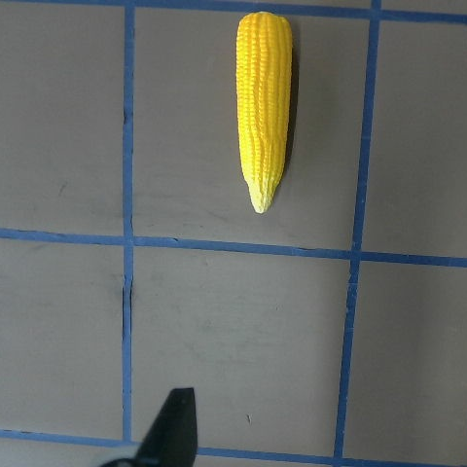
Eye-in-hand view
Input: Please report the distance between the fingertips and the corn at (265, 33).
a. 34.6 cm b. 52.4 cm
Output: a. 34.6 cm
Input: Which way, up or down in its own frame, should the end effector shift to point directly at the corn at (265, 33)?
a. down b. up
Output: b. up
